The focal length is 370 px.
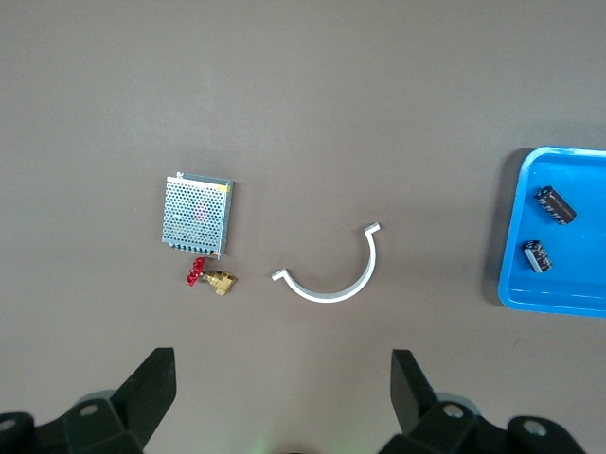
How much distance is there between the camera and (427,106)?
0.577 meters

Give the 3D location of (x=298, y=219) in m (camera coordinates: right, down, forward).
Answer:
(-0.012, -0.019, 0.623)

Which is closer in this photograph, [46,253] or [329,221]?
[329,221]

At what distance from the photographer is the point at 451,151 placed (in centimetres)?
58.7

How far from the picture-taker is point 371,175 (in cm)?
60.2

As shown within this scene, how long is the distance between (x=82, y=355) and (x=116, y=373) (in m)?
0.073

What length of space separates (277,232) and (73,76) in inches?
16.72

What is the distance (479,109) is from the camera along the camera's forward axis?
57.2 cm

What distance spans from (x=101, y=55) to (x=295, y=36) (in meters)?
0.318

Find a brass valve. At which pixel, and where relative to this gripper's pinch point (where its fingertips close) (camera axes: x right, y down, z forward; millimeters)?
(210, 278), offset (-153, 19, 466)

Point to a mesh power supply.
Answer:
(197, 214)

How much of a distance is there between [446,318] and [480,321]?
0.195 ft

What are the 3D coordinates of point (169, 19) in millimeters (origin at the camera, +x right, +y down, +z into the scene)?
(-215, -335, 575)

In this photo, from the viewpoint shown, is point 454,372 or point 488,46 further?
point 454,372

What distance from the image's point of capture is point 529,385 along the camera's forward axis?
0.654 metres

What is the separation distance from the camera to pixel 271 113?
1.946 feet

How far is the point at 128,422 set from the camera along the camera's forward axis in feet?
0.367

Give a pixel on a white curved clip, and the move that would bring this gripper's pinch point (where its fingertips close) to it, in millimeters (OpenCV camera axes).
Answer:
(329,297), offset (51, 51, 463)

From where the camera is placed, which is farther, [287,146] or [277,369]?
[277,369]

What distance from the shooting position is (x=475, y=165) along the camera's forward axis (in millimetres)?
588
